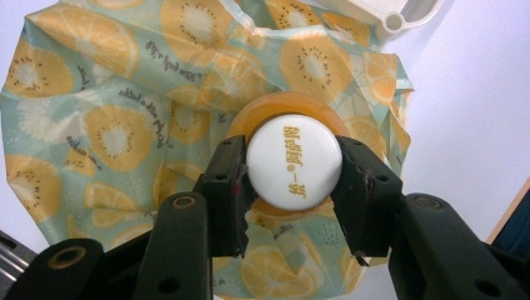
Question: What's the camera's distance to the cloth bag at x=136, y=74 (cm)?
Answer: 16.5 cm.

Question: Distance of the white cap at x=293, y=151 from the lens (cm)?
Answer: 9.2 cm.

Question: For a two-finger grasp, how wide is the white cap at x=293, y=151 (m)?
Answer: 0.032 m.

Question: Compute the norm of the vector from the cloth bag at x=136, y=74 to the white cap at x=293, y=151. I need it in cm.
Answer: 12.3 cm.

